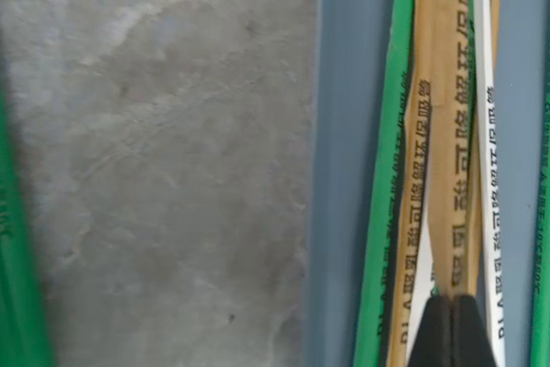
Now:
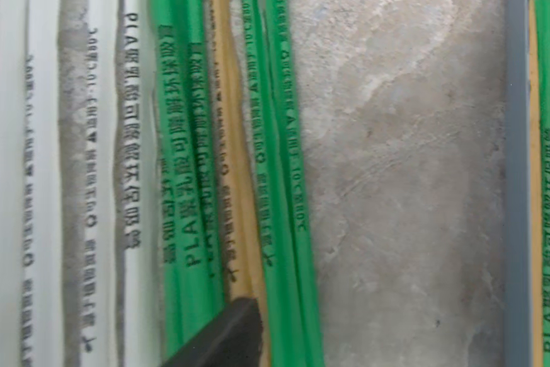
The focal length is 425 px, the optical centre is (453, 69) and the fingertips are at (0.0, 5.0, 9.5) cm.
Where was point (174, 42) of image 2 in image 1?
out of view
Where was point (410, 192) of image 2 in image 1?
[190, 163]
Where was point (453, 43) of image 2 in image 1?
out of view
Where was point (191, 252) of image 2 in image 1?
out of view
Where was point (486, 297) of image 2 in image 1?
[299, 278]
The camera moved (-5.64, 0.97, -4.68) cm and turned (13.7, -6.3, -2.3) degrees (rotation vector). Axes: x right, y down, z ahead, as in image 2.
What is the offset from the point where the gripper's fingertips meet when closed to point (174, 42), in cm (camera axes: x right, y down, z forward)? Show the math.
In image 1: out of view, so can't triangulate
Depth by eye ≈ 17.5 cm
Right of the camera = (x - centre x) * depth / focal length = (174 - 453) * 17.5 / 425 = -11.5 cm
Down from the camera = (y - centre y) * depth / focal length = (42 - 69) * 17.5 / 425 = -1.1 cm
From the fingertips = (right, down, depth) - fingertips = (-11.5, -1.1, 17.5) - (0.0, 5.0, 9.5) = (-11.5, -6.1, 8.0) cm
Between the fingers? no
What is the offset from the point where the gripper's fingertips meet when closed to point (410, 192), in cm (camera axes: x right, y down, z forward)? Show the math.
In image 1: (190, 163)
Lens distortion: small
With the camera's turn undone = (190, 163) rotated by (-13.7, 6.3, 2.3) degrees = (227, 258)
Parallax in x = 227 - 410 = -183 px
Pixels from centre = 227 - 453 = -226 px
Depth = (focal length * move right - pixels from centre * move ahead) / parallax = (425 * (-5.64) - (-226) * (-4.68)) / (-183) = (-2397 - 1057.68) / (-183) = -3454.68 / (-183) = 18.9 cm
Right of the camera ≈ -1.9 cm
Down from the camera ≈ 5.1 cm
From the fingertips = (right, down, depth) - fingertips = (-1.9, 5.1, 18.9) - (0.0, 5.0, 9.5) = (-1.9, 0.1, 9.4) cm
Between the fingers? no
